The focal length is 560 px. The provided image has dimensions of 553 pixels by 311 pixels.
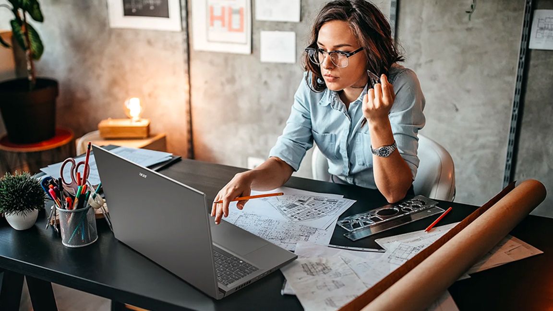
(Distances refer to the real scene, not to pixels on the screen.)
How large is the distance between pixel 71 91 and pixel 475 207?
9.22 ft

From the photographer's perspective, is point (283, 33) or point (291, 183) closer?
point (291, 183)

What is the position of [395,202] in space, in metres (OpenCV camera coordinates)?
(0.34, 0.13, 1.60)

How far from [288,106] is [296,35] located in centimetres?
39

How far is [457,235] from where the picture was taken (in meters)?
1.28

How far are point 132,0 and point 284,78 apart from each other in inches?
40.0

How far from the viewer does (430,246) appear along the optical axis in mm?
1257

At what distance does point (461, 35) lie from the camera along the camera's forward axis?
104 inches

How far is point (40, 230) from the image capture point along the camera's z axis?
146cm

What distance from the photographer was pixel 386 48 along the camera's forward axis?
1.78m

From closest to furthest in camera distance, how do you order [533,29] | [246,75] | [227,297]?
[227,297] → [533,29] → [246,75]

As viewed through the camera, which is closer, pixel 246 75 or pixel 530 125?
pixel 530 125

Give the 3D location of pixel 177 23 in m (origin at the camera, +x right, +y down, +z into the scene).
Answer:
(-0.56, -0.75, 3.17)

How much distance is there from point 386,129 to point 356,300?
2.21 feet

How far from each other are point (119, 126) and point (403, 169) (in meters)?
1.99

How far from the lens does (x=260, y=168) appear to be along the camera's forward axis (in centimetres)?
170

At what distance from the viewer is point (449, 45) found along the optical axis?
2.68 m

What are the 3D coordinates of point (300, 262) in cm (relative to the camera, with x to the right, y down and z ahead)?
(5, 24, 127)

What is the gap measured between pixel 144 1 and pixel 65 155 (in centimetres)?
108

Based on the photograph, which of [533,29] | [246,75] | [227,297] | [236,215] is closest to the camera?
[227,297]

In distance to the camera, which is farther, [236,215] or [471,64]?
[471,64]

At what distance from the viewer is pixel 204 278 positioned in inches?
45.0

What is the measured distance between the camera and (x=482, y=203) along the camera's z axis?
282 cm
